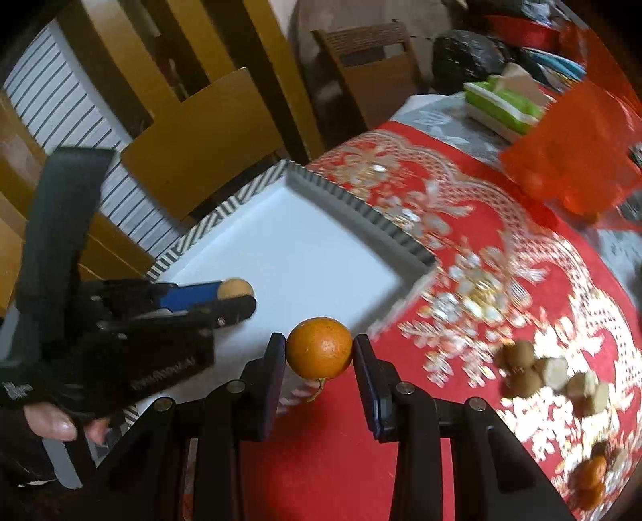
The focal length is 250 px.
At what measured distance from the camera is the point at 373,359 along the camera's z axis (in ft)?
0.305

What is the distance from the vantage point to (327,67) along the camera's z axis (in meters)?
0.522

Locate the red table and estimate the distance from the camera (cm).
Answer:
(474, 225), 21.0 cm

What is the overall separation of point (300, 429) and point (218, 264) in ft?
0.648

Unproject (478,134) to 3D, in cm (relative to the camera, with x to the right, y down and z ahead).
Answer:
(26.0, -22.8, 28.3)

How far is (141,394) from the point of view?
0.226 feet

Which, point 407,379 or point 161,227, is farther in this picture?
point 161,227

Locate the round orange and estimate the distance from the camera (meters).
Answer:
[319, 347], 0.106 meters

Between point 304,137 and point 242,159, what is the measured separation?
0.250 m

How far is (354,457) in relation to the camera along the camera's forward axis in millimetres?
146

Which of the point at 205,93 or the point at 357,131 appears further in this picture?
the point at 357,131

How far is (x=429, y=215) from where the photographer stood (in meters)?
0.230

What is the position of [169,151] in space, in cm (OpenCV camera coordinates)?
(-36.3, -30.8, 47.1)

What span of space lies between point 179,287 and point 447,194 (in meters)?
0.275

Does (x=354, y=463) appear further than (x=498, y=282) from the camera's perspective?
No

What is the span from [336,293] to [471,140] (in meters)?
0.320

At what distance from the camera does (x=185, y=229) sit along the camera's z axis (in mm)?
687

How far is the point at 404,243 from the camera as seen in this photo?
7.55 inches

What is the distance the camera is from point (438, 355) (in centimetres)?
16.7
